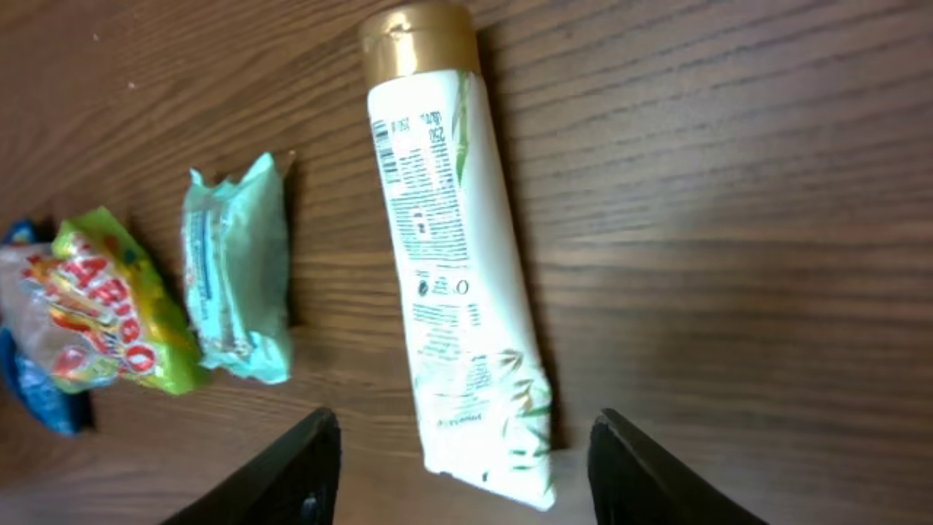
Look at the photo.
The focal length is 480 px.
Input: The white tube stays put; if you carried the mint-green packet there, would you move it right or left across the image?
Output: right
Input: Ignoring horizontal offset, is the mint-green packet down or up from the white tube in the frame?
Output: up
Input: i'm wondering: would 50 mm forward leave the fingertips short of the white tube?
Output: yes
